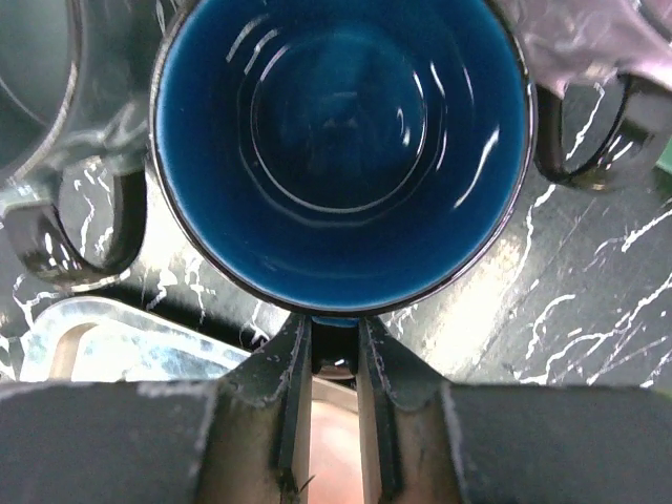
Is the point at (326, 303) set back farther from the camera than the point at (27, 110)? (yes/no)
no
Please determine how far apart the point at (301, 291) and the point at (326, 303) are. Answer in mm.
8 millimetres
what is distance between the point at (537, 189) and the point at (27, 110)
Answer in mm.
222 millimetres
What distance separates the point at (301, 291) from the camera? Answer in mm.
113 millimetres
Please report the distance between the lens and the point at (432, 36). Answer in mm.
105 millimetres
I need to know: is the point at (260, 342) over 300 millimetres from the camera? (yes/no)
no
